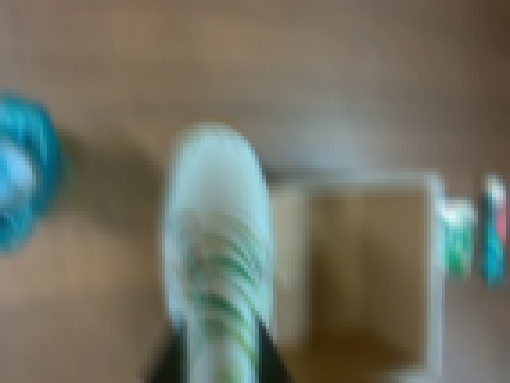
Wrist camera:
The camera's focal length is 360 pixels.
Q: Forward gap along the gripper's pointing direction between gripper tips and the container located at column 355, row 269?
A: 282 millimetres
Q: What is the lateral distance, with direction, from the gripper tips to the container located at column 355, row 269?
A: right 158 millimetres
